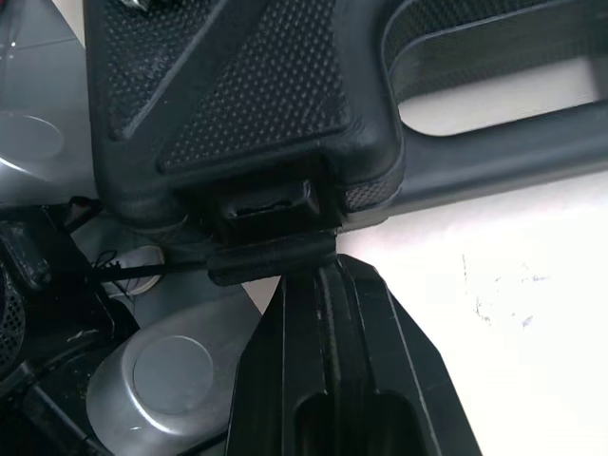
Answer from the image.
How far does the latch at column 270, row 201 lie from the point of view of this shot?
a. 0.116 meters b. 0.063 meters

b.

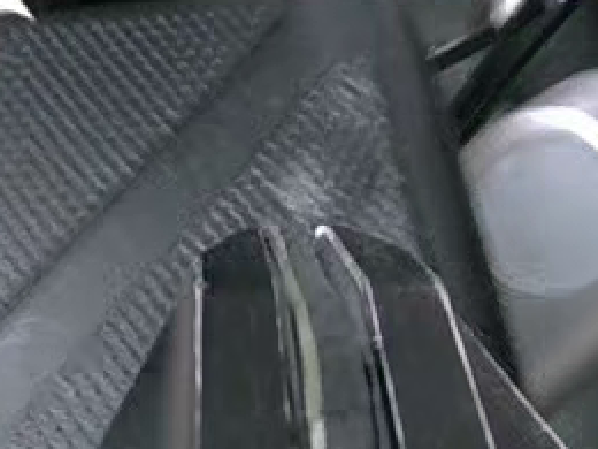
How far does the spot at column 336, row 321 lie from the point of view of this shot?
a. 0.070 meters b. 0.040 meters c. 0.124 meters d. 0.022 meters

a.

